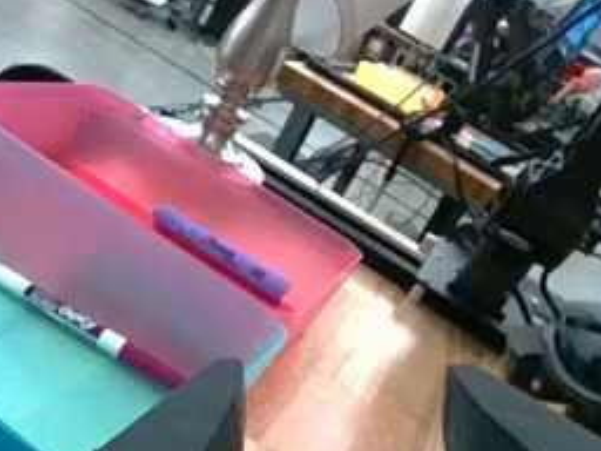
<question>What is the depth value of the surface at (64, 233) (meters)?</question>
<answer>Roughly 0.422 m from the viewpoint.</answer>
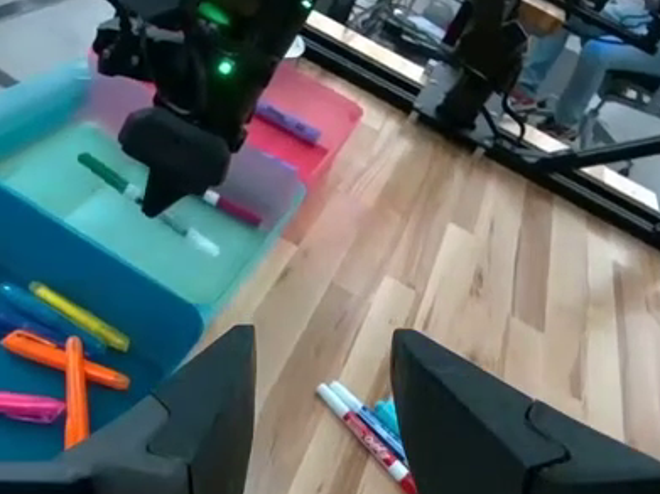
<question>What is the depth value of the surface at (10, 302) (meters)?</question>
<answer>Roughly 0.370 m from the viewpoint.</answer>
